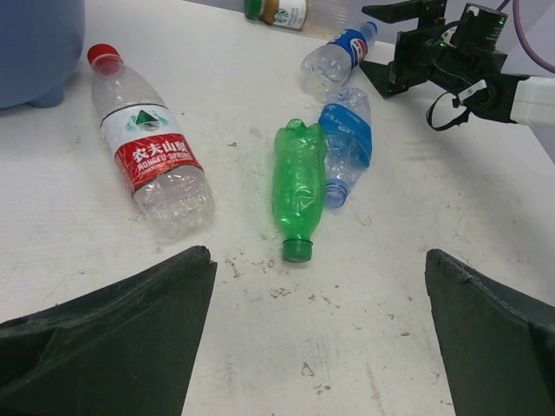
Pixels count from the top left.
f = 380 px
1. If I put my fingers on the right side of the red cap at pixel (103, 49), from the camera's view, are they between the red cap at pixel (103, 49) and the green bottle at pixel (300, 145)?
Yes
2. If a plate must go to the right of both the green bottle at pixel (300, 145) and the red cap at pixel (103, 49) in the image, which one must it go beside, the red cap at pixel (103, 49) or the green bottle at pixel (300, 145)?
The green bottle
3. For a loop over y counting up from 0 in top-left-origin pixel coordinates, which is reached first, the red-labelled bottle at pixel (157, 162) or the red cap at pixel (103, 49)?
The red cap
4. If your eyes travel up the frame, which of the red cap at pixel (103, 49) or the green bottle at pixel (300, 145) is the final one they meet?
The red cap
